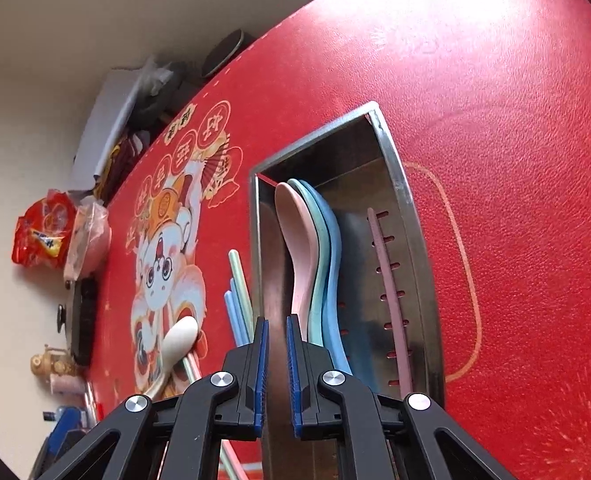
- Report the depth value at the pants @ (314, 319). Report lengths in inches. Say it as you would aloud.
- No pants visible.
- how far away is the mauve chopstick @ (390, 299) from the camera in this shot
Report lengths in inches. Say it as you would aloud.
- Five inches.
- Please determine how far apart the spot at (117, 53) and the spot at (433, 237) are. Report lengths in inches. Say it as you would aloud.
- Fifty-two inches.
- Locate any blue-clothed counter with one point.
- Not in view.
- Estimate how far from the lens the spot at (58, 334) is. Report lengths in inches. Say it as you would aloud.
- Twenty-three inches.
